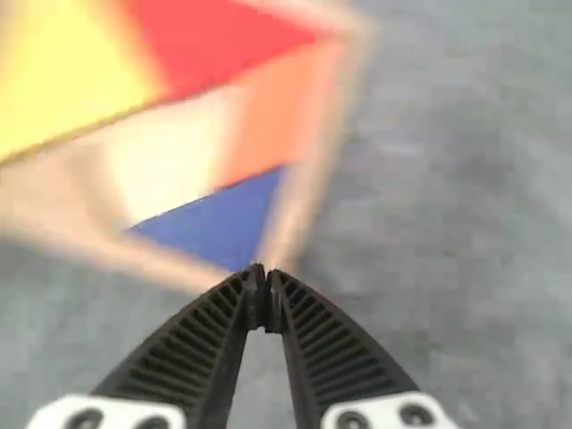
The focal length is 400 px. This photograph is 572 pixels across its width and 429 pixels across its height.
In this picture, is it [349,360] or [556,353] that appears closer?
[349,360]

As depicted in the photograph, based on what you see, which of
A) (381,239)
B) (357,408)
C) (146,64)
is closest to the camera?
(357,408)

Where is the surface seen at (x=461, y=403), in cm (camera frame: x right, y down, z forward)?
(7.2, 8.2, 17.5)

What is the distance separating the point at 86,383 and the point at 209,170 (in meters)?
0.091

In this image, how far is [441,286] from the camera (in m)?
0.171

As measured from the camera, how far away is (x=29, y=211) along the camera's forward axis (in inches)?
5.48

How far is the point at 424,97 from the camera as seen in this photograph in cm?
16.4

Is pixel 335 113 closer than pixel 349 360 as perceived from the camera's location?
No

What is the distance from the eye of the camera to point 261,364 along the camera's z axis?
0.159 metres

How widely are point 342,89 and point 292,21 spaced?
3.1 centimetres

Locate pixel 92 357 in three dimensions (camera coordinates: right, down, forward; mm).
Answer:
(-74, 52, 148)

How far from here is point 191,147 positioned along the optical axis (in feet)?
0.484

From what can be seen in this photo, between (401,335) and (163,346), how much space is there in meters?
0.110

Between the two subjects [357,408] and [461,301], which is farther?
[461,301]

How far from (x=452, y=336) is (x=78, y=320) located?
0.488ft

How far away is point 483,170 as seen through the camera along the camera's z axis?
6.70 inches

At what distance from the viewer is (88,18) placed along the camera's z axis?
138 millimetres

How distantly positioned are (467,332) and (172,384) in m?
0.136

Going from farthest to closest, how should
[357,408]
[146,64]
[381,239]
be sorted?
1. [381,239]
2. [146,64]
3. [357,408]

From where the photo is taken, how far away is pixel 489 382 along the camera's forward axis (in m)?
0.176

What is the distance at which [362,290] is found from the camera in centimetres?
16.5

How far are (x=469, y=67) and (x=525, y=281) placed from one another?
9.5 centimetres

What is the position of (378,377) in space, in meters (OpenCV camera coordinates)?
(0.018, 0.034, 0.085)
